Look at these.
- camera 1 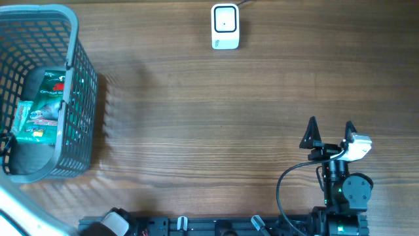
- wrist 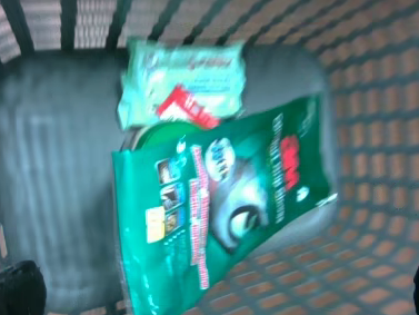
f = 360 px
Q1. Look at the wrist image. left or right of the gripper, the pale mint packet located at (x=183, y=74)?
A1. Left.

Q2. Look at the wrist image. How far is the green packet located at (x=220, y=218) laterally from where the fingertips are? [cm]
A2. Left by 0.9 cm.

